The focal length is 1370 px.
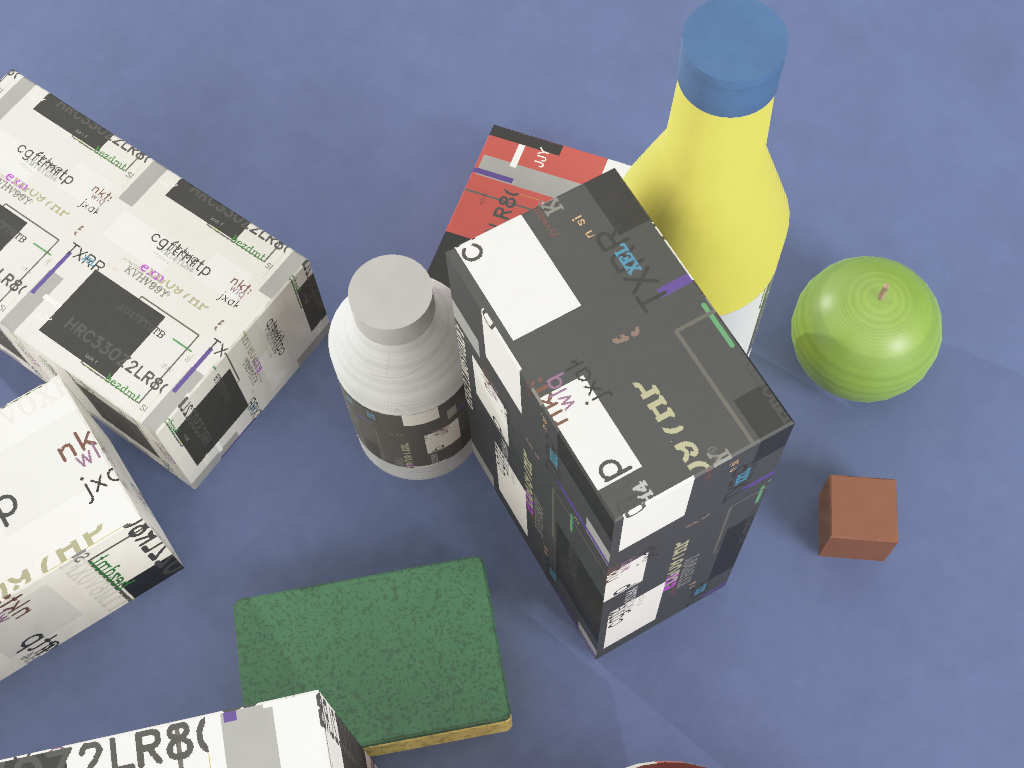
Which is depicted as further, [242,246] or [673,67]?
[673,67]

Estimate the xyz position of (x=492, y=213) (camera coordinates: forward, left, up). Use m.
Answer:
(0.600, 0.009, 0.075)

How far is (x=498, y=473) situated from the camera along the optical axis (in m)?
0.545

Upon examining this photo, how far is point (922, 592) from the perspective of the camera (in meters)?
0.555

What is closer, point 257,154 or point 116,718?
point 116,718

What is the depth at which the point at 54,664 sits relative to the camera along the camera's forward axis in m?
0.552

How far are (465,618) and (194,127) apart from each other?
0.284 metres

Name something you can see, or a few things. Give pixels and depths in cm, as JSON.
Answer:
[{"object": "bottle", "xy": [402, 369], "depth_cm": 49.7}, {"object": "box", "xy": [141, 287], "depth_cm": 54.9}]

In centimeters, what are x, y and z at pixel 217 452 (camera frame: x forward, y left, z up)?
(57.9, 12.5, -2.9)

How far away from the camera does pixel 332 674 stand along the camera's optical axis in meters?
0.519

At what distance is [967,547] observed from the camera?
0.562m

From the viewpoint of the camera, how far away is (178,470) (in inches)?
22.24

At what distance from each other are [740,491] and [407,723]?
0.164 metres

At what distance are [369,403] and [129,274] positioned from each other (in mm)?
120

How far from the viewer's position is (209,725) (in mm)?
385

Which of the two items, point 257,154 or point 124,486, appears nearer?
point 124,486

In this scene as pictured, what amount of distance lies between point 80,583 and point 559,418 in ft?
0.740

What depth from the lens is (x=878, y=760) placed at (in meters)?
0.529
